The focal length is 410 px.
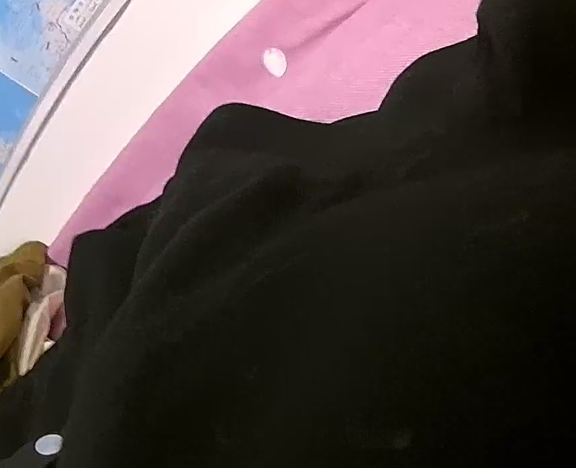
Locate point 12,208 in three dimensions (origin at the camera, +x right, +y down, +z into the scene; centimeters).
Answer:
(-36.4, -3.9, 46.3)

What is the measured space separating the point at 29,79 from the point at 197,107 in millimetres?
190

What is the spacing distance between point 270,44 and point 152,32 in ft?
0.385

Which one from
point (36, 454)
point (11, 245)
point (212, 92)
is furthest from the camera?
point (11, 245)

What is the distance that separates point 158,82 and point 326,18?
0.182 metres

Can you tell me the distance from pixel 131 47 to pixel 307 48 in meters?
0.175

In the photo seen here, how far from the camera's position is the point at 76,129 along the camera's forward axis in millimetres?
414

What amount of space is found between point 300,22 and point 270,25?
1.12 inches

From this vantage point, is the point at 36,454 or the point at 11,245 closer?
the point at 36,454

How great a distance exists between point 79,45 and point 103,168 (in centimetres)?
15.3

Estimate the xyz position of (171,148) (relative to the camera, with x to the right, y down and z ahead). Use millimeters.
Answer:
(-123, -92, 423)

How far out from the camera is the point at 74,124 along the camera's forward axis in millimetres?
408

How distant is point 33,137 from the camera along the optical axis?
0.405 m

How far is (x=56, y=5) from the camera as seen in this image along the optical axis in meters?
0.314

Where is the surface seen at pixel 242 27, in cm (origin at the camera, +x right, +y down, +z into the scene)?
(-4.0, -19.8, 36.0)

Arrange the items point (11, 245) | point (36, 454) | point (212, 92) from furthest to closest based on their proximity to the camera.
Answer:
1. point (11, 245)
2. point (212, 92)
3. point (36, 454)

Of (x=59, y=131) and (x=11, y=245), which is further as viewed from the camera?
(x=11, y=245)

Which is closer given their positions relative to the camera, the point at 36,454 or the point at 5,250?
the point at 36,454

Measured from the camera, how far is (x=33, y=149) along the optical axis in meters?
0.416

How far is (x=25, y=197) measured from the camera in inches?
17.96

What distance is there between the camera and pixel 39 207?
18.53 inches

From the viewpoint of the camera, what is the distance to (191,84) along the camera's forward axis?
1.285 ft

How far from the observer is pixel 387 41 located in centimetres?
22.5
